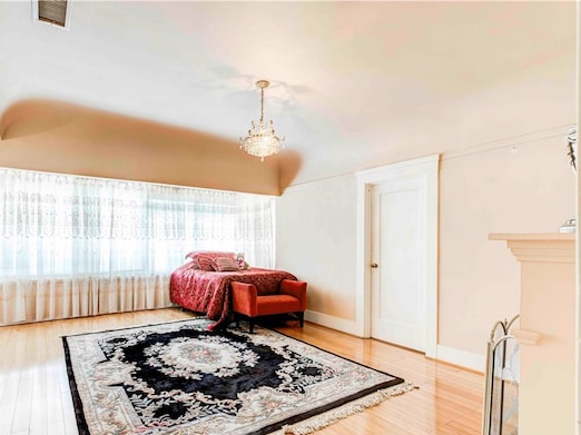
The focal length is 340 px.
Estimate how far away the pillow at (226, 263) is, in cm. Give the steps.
Edges: (213, 264), (238, 264)
True size ≈ 38.3 cm
Size in pixels = 238 - 213 = 25 px
Depth = focal length * true size / size in pixels = 340 * 38.3 / 25 = 520.9 cm
